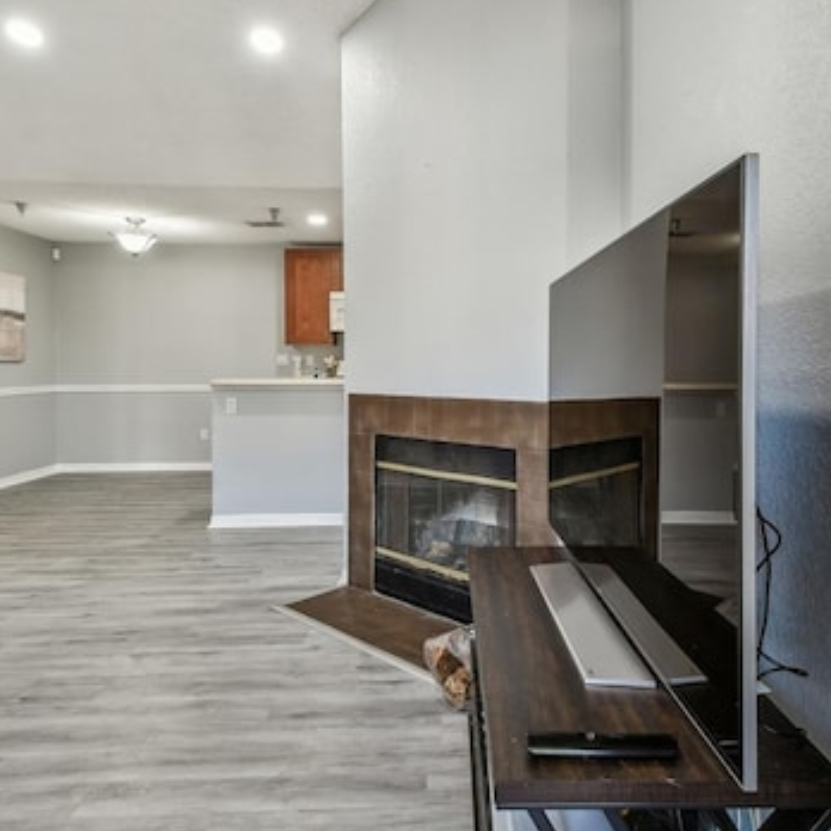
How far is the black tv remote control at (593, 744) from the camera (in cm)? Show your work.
Opposite edges: (526, 745), (678, 747)
Physical size across the view ≈ 20.1 cm
Apparent size = √((678 - 526)² + (747 - 745)²) = 152 px
Focal length ≈ 640 px
Depth = focal length · physical size / apparent size = 640 · 20.1 / 152 = 84.6 cm
